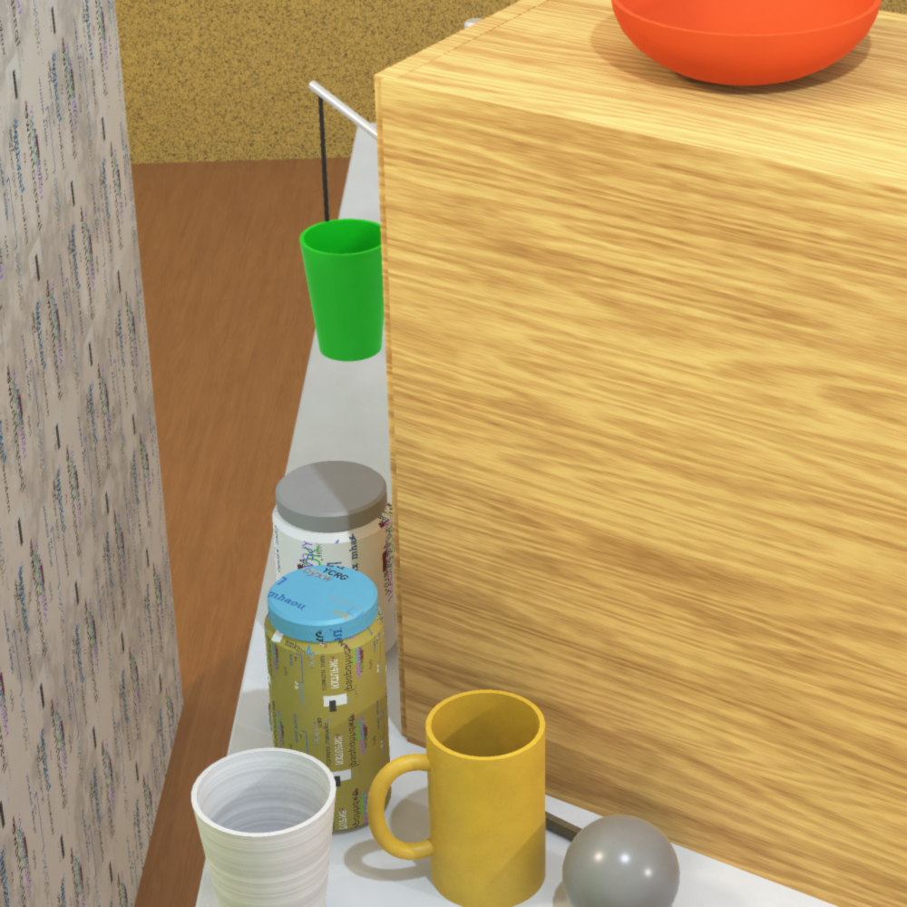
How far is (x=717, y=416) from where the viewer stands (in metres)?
1.219

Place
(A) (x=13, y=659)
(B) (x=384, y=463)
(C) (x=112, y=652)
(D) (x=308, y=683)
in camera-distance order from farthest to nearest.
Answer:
(C) (x=112, y=652) > (A) (x=13, y=659) > (B) (x=384, y=463) > (D) (x=308, y=683)

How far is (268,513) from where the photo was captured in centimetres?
323.7

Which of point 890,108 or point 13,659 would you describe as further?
point 13,659

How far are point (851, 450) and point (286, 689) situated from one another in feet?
1.217

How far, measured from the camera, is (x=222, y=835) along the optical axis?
1.236 metres

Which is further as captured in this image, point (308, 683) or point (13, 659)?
point (13, 659)

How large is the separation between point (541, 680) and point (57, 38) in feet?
3.291

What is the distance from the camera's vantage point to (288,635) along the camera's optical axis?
52.09 inches

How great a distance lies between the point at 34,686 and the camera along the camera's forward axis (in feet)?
6.648

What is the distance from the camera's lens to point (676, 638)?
4.270ft

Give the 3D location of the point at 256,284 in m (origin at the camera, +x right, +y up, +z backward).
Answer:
(-0.338, 0.290, -3.918)

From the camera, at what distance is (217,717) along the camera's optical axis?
280.7 centimetres

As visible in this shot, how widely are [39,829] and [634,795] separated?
834 mm

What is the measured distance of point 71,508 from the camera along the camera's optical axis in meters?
2.179

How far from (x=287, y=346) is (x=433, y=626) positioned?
232.5 cm

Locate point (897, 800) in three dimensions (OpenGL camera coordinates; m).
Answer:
(0.245, -0.191, -1.260)
